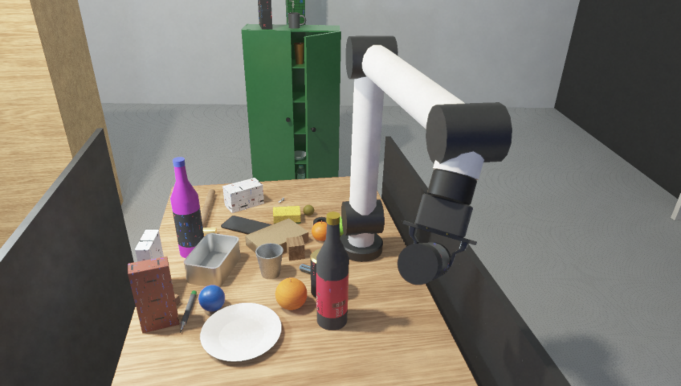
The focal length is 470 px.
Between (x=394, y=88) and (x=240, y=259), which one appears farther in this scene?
(x=240, y=259)

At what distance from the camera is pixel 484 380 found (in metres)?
1.104

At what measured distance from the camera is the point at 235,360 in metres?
1.027

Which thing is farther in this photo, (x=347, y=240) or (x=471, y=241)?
(x=347, y=240)

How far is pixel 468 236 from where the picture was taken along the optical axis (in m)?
2.643

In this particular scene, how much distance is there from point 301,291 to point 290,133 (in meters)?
1.807

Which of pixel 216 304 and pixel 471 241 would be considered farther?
pixel 216 304

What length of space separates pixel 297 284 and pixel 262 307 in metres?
0.106

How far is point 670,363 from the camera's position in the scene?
6.092 feet

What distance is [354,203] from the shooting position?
1.326 meters

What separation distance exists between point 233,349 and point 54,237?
0.564 m

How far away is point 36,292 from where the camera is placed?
1.101 m

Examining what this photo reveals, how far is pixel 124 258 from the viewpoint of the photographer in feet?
5.851

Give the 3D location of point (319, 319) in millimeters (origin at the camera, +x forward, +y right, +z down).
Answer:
(1141, -52, 306)

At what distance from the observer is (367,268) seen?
4.450 ft

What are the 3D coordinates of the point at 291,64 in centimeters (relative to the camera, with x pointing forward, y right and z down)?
(273.2, -28.2, -74.3)

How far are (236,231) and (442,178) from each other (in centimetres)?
90.8

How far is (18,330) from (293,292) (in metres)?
0.597

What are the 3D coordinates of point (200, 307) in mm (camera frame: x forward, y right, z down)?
(1199, -357, 291)

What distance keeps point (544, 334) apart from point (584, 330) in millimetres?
183

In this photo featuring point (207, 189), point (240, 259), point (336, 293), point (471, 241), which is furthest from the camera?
point (207, 189)

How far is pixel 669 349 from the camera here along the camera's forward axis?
1924mm

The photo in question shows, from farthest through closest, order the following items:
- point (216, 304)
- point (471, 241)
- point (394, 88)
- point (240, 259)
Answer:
point (240, 259) > point (216, 304) > point (394, 88) > point (471, 241)
